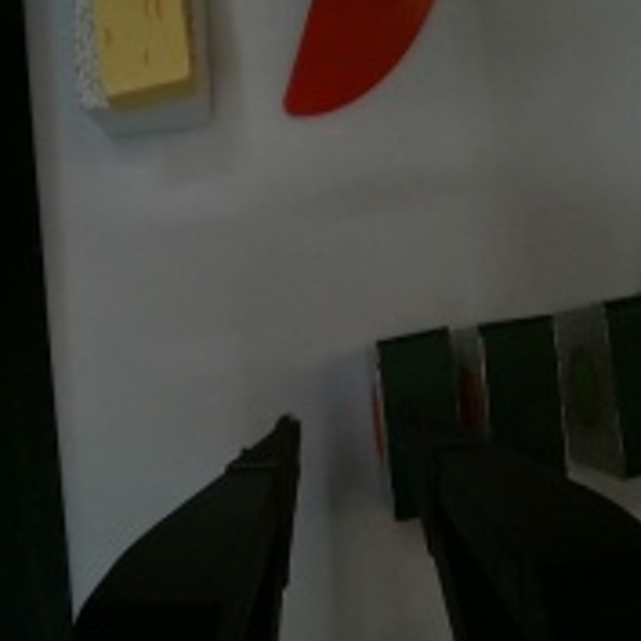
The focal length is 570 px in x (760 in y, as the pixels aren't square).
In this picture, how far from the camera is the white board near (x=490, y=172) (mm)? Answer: Close to 207 millimeters.
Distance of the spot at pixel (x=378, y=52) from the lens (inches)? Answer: The spot at pixel (x=378, y=52) sits about 8.2 inches away.
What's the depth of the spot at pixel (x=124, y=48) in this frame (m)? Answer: The depth is 0.181 meters.
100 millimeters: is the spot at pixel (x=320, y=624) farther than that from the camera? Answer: yep
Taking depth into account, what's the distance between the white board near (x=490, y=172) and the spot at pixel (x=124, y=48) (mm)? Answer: 128 millimeters
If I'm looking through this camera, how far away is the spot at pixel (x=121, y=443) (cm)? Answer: About 20.9 centimeters from the camera.
